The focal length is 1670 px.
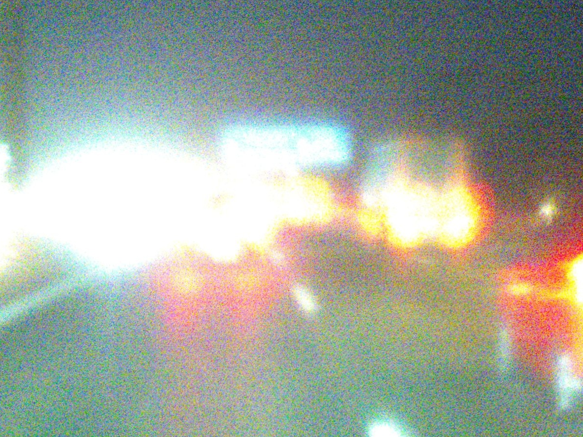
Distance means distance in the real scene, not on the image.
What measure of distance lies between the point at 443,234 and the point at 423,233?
29.5 inches

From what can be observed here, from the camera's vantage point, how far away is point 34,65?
39332 millimetres

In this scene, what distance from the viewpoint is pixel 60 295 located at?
25107 mm

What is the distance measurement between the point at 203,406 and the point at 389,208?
51.5 meters

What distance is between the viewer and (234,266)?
34146 mm

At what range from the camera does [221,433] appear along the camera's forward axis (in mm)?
10770

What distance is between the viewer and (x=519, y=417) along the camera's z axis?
11.5 metres

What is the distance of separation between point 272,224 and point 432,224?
29765 millimetres

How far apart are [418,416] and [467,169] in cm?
5220

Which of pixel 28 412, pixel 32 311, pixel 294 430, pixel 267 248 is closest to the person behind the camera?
pixel 294 430

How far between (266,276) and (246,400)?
21738 millimetres

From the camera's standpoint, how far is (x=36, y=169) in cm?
3907

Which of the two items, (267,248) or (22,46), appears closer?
(267,248)

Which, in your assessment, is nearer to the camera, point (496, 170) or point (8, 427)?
point (8, 427)

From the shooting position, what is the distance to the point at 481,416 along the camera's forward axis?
11572 millimetres

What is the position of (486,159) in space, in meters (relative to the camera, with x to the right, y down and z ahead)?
(7.36, -2.22, 63.25)

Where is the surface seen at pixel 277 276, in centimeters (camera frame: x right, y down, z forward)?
(-28, 118, 3431)

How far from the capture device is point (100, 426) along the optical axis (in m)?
11.2

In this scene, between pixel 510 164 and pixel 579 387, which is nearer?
pixel 579 387

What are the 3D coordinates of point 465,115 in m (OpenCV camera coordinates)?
(6.56, -3.85, 63.30)

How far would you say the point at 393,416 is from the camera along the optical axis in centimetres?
1157

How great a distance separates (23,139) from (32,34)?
2.48 meters

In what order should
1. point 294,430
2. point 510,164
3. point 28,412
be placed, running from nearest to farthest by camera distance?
1. point 294,430
2. point 28,412
3. point 510,164
